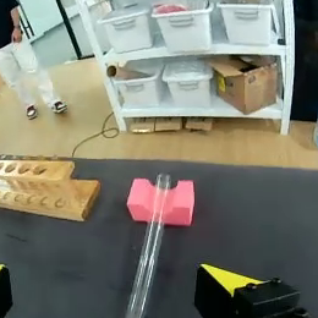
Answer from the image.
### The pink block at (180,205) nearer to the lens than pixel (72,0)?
Yes

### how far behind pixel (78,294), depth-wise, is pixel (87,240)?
About 0.059 m

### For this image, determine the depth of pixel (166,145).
About 1.672 m

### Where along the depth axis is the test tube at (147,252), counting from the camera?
About 0.293 m

